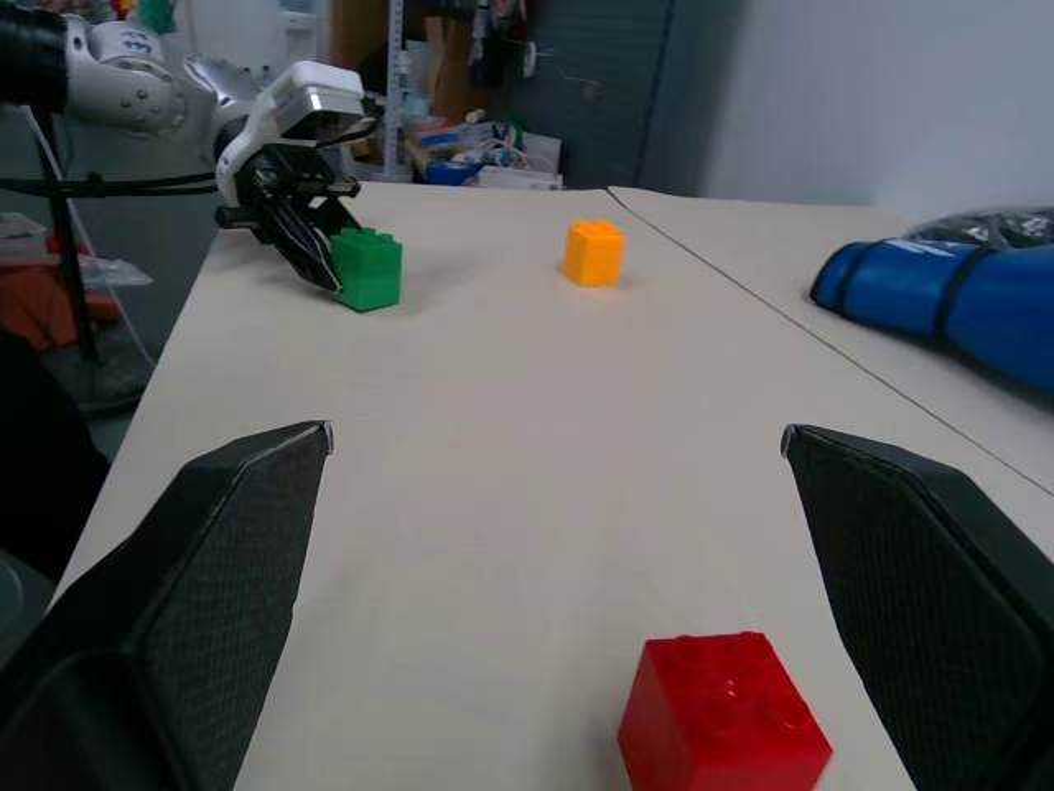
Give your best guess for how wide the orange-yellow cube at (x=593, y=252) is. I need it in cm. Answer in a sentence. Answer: The orange-yellow cube at (x=593, y=252) is approximately 4 centimetres in width.
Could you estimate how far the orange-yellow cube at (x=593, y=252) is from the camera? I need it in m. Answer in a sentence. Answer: The orange-yellow cube at (x=593, y=252) lies at roughly 0.46 metres from the camera.
